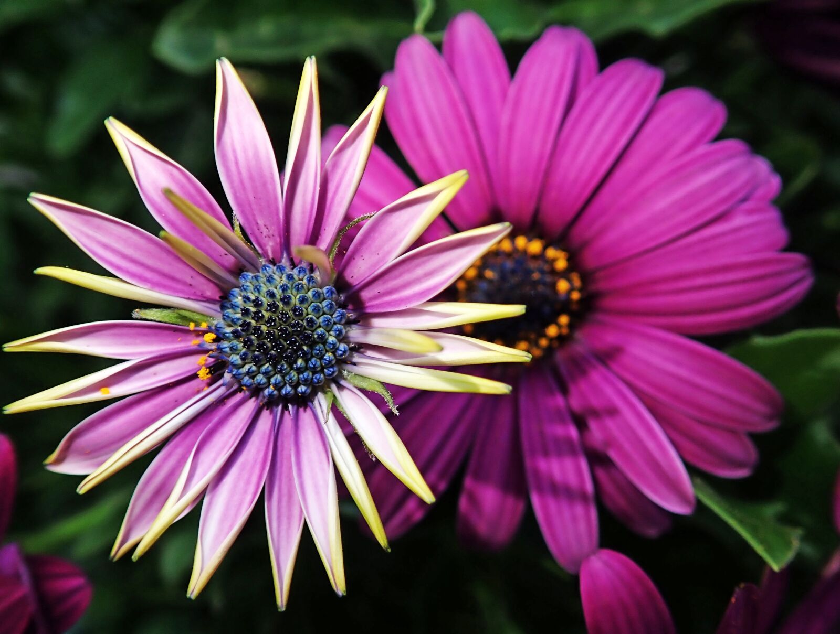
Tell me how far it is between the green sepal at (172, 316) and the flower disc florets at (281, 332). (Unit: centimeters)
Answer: 1.2 centimeters.
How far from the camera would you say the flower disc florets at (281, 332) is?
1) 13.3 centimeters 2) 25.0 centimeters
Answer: 1) 13.3 centimeters
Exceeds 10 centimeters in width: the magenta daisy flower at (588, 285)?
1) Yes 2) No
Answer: 2) No
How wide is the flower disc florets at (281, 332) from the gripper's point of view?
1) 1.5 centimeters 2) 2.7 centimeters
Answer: 1) 1.5 centimeters
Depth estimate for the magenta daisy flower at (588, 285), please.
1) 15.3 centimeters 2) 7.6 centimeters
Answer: 1) 15.3 centimeters
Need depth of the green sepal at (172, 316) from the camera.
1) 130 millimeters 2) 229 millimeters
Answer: 1) 130 millimeters
